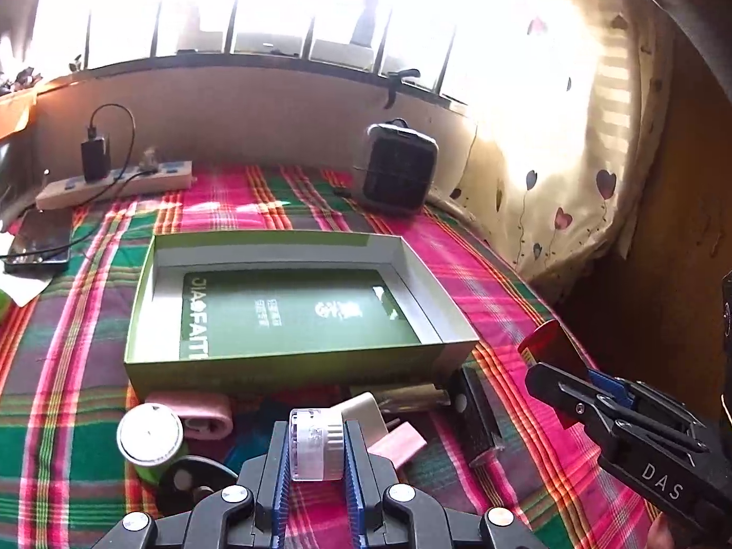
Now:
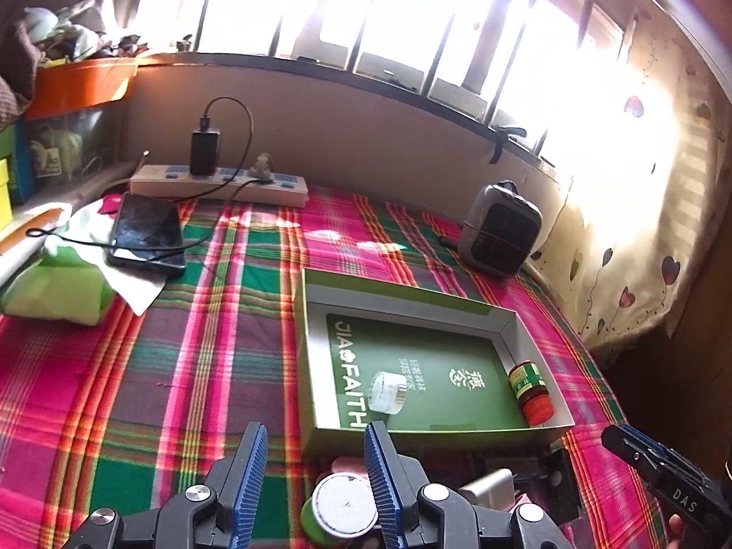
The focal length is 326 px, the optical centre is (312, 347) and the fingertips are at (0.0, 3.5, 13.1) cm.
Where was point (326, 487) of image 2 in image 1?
[129, 417]
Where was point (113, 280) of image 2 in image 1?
[2, 283]
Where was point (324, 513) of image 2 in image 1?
[125, 442]
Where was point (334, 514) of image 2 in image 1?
[135, 443]
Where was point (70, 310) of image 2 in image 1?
out of view
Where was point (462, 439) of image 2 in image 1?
[317, 364]
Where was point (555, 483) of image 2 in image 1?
[461, 409]
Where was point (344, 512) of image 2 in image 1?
[145, 441]
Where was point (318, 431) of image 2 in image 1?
[128, 367]
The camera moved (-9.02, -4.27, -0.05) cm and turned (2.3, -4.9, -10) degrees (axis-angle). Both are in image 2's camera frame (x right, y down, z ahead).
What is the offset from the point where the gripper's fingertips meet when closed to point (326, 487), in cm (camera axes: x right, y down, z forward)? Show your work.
Match in image 1: (129, 417)
Lens distortion: too large to triangulate
Depth ≈ 14.9 cm
Right of the camera ≈ 0.7 cm
Down from the camera ≈ 6.9 cm
From the fingertips = (right, down, depth) − fingertips = (0.7, 6.9, 14.9) − (0.0, 3.5, 13.1) = (0.7, 3.4, 1.8) cm
Between the fingers? no
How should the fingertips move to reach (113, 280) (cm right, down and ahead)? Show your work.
Match in image 1: (2, 283)
Lens distortion: too large to triangulate
Depth ≈ 20.2 cm
Right of the camera ≈ -14.5 cm
Down from the camera ≈ -4.9 cm
From the fingertips = (right, down, depth) − fingertips = (-14.5, -4.9, 20.2) − (0.0, 3.5, 13.1) = (-14.5, -8.4, 7.1) cm
Between the fingers? no
